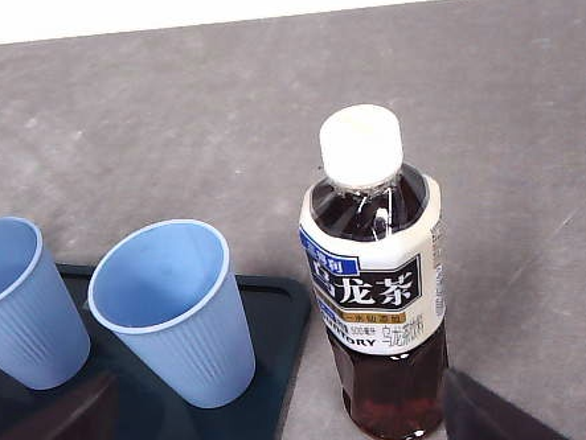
Give me the range from the camera to the spot at (406, 428). Use cm. Answer: Approximately 33.8 cm.
Estimate, in the real 3D scene, the distance from the spot at (113, 204) to the spot at (483, 62). Use cm. Answer: 38.0 cm or so.
The spot at (113, 204) is how far from the camera, in cm? Answer: Somewhere near 55.3 cm.
Please compute the straight-line distance between the spot at (422, 31) and the spot at (406, 428). Use cm. Answer: About 45.9 cm.
How far back from the lens is the spot at (356, 77), in cm? Answer: Roughly 62.0 cm.
From the camera's point of view, which is nearer: the spot at (66, 422) or the spot at (483, 62)? Answer: That would be the spot at (66, 422).
What's the 3D distance the spot at (66, 422) to the spot at (57, 79), in cm? Answer: ~72.3 cm
Camera-to-spot at (422, 31) range, in cm? Answer: Looks like 65.6 cm.
